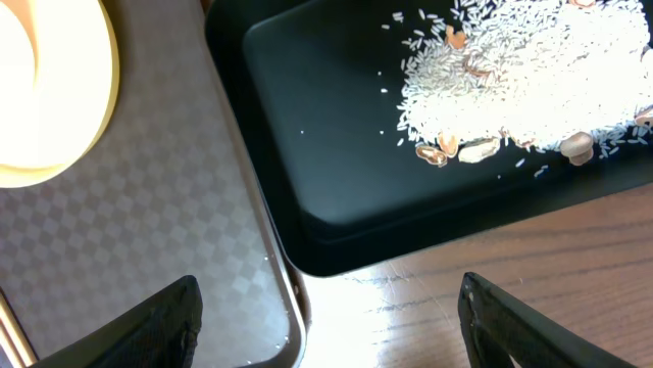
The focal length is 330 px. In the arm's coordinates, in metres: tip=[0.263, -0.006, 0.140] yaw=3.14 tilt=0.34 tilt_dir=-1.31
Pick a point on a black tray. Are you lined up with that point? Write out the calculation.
Black tray: at (365, 204)
Spot straight below the gripper: (343, 209)
Offset right in the picture ≈ 0.016 m
Offset up in the picture ≈ 0.003 m
Picture right, in the arm's axes = (cos(yaw), sin(yaw)) = (cos(3.14), sin(3.14)) = (-1.000, 0.002)
Picture up, in the arm's axes = (-sin(yaw), cos(yaw)) = (-0.002, -1.000)
Move = offset right * picture right + offset up * picture up = 0.016 * (-1.000, 0.002) + 0.003 * (-0.002, -1.000) = (-0.016, -0.003) m
New position = tip + move = (0.263, -0.006) + (-0.016, -0.003) = (0.247, -0.009) m
Distance to move = sqrt((-0.016)^2 + (-0.003)^2) = 0.016 m
Lined up (within 0.02 m)? 0.016 < 0.02, so yes
